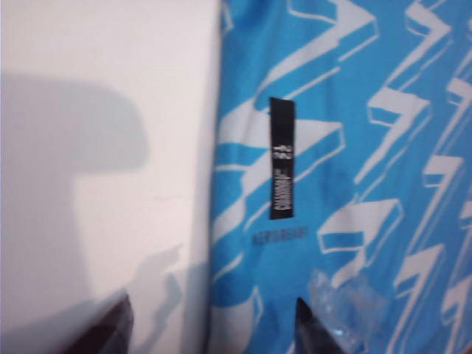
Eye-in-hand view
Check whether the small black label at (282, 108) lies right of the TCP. Yes
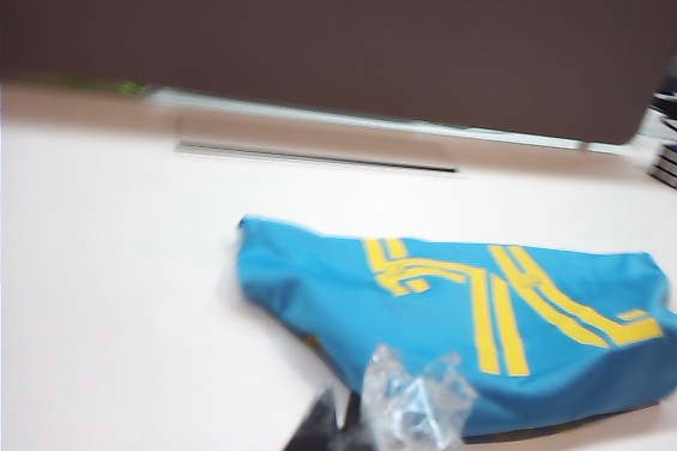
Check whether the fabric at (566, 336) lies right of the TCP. Yes
